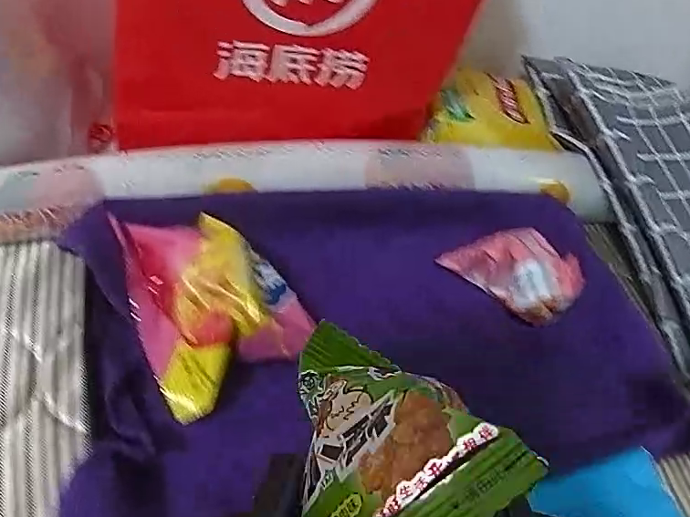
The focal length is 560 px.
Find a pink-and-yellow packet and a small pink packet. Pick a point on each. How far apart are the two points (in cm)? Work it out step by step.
Pink-and-yellow packet: at (207, 315), depth ≈ 24.3 cm
Small pink packet: at (517, 278), depth ≈ 32.7 cm
Offset in the image plane ≈ 16.0 cm
Depth offset = 32.7 − 24.3 = 8.4 cm
Total distance = √(offset in the image plane² + depth offset²) = √(16.0² + 8.4²) = 18.1 cm
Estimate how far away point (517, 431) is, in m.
0.311
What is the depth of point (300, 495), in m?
0.108
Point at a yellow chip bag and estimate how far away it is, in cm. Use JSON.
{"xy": [490, 105], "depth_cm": 45.8}
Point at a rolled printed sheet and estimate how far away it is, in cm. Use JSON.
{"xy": [182, 171], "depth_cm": 30.2}
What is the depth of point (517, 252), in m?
0.332
